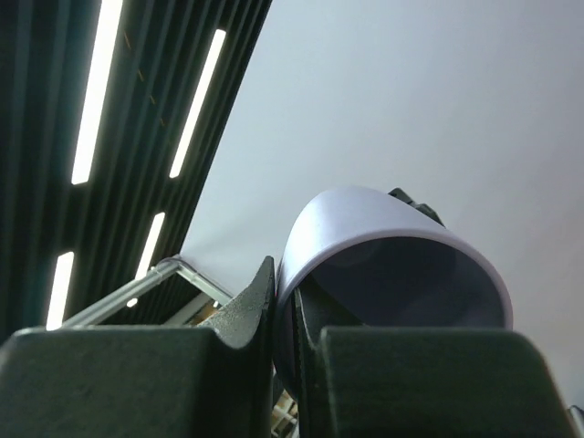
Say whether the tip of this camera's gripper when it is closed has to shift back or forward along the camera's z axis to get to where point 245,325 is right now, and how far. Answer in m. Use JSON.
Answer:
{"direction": "back", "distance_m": 0.072}

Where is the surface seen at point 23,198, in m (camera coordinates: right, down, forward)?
(-1.622, -0.116, 2.138)

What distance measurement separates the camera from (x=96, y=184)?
2592mm

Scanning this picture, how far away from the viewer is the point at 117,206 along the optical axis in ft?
9.741

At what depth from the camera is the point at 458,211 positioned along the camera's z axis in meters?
0.672

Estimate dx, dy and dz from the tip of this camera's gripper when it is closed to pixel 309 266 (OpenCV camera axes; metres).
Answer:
(0.008, -0.005, -0.041)

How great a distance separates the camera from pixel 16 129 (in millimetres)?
1789

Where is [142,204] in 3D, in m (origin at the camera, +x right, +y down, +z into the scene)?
(-1.360, -0.117, 3.301)

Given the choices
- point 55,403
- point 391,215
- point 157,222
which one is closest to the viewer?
point 55,403

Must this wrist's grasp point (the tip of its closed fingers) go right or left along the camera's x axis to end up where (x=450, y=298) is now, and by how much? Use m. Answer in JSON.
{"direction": "right", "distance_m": 0.068}

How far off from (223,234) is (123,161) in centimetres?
218.0

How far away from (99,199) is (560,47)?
287.5 centimetres

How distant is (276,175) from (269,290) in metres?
0.709

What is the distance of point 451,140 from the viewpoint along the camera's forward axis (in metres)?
0.641

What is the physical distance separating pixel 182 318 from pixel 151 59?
8.818ft

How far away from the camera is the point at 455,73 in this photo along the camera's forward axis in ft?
1.989

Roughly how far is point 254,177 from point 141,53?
1931mm

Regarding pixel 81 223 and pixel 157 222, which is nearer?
pixel 81 223

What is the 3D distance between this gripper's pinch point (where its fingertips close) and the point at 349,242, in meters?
0.049

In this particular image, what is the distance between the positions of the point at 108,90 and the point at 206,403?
2.542m

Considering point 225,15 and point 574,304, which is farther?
point 225,15

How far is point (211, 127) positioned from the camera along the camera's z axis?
3460 mm

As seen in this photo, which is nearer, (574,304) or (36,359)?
(36,359)

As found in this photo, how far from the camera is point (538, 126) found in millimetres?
582

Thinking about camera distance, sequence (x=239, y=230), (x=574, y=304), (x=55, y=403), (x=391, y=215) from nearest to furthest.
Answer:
(x=55, y=403), (x=391, y=215), (x=574, y=304), (x=239, y=230)

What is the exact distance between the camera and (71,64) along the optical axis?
185.4 cm

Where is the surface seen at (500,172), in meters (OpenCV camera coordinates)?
(0.379, -0.079, 0.625)
